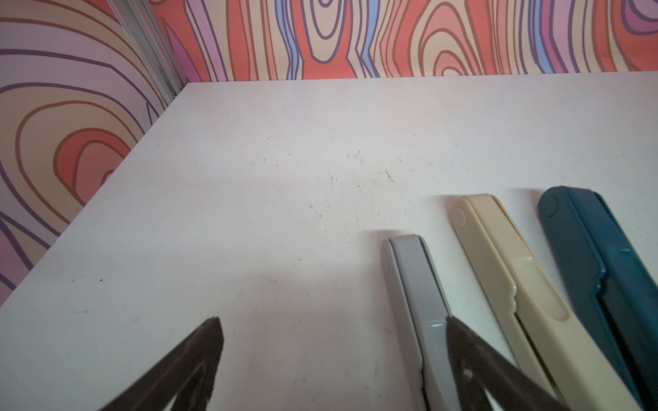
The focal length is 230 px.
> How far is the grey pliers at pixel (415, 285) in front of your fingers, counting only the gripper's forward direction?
Something like 4.4 cm.
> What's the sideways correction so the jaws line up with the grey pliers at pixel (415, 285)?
It's 5.4 cm right.
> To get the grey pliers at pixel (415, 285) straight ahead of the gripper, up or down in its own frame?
The gripper should go down.
